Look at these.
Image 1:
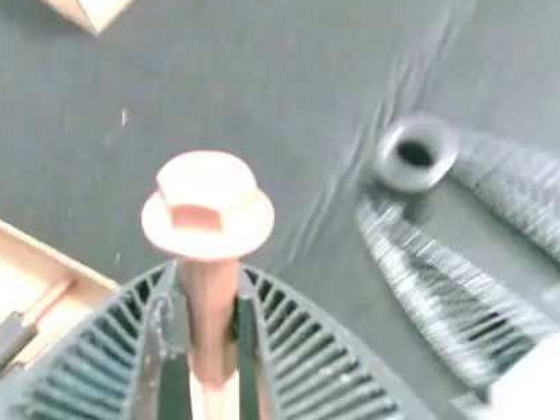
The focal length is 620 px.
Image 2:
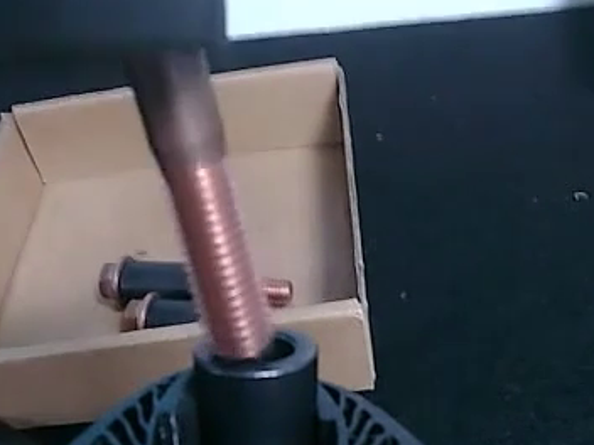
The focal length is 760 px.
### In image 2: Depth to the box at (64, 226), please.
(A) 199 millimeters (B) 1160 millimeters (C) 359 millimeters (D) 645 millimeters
(C) 359 millimeters

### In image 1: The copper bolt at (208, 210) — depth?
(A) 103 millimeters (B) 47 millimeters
(A) 103 millimeters

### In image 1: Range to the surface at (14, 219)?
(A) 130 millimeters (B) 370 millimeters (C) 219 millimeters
(B) 370 millimeters

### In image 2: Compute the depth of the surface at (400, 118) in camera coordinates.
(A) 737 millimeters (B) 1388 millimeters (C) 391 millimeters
(C) 391 millimeters

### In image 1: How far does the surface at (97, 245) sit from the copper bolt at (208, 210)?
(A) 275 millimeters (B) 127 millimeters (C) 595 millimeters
(A) 275 millimeters

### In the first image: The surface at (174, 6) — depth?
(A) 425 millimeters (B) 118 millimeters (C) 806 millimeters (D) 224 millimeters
(A) 425 millimeters

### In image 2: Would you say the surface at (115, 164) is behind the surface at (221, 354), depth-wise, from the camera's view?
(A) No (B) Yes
(B) Yes

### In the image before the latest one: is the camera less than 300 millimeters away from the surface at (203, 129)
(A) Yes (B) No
(B) No

